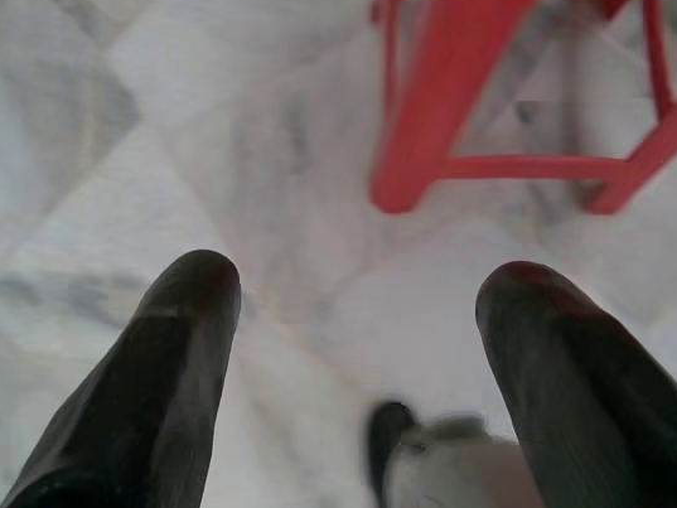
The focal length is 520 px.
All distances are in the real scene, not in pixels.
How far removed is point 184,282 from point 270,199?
62.4cm

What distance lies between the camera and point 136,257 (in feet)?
2.262

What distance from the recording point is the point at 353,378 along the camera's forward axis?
0.643 metres

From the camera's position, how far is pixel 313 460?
0.624 m

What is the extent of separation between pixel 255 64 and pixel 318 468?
0.589 meters

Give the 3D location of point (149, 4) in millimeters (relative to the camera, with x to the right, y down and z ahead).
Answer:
(-305, -402, 824)

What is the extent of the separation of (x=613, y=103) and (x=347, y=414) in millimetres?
588

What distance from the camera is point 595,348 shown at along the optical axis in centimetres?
7.0

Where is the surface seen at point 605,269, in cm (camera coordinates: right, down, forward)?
(34.4, 2.0, 66.9)

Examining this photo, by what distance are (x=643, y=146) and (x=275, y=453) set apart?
0.535 m

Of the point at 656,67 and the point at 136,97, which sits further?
the point at 136,97

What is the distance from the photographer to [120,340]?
0.070m

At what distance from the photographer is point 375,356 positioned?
648mm

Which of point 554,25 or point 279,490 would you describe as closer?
point 279,490

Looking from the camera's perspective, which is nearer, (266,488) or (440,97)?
(440,97)

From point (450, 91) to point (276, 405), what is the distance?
0.420 meters

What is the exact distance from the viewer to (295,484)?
0.619 meters

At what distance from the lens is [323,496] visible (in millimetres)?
615

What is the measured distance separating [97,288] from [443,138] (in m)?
0.488

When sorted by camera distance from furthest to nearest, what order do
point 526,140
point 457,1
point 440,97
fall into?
1. point 526,140
2. point 440,97
3. point 457,1

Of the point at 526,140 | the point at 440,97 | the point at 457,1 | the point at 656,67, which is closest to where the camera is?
the point at 457,1

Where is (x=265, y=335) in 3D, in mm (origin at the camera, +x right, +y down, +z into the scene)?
(-94, 105, 658)

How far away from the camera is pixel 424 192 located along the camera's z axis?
63.1cm
